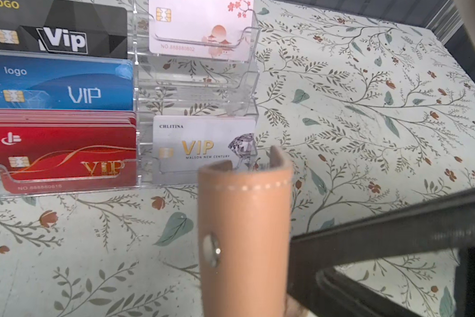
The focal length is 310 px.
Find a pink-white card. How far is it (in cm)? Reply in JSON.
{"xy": [200, 9], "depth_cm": 24.5}
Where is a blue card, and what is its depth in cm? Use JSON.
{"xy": [31, 82], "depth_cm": 20.4}
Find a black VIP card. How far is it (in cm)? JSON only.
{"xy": [37, 24], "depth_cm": 20.4}
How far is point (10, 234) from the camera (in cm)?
20.7
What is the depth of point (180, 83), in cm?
25.7
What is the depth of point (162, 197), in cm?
25.4
